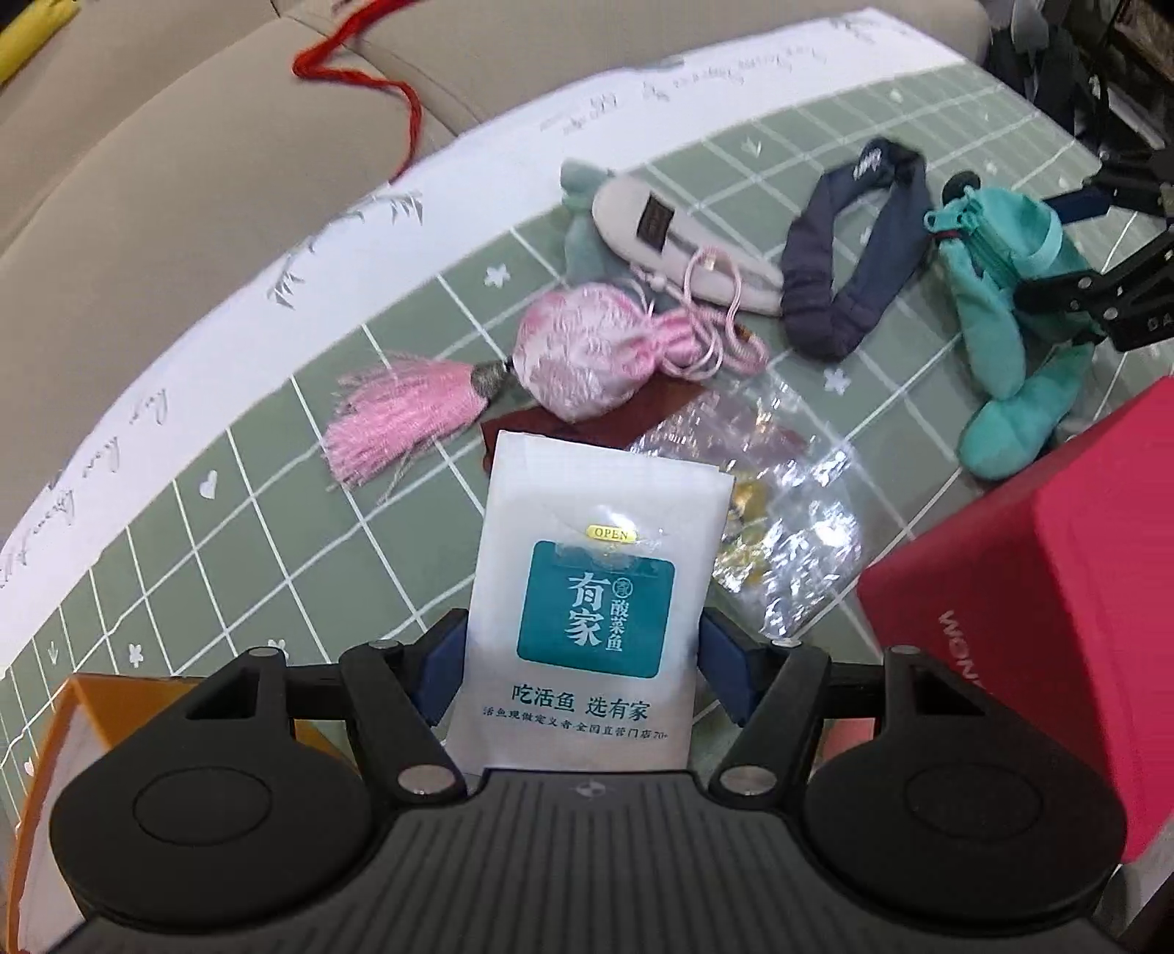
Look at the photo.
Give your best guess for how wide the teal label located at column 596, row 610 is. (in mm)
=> Approximately 37 mm.
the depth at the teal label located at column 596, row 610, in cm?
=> Approximately 14 cm.
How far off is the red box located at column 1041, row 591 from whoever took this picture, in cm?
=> Approximately 10 cm.
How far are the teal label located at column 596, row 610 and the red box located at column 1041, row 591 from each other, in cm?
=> Approximately 12 cm.
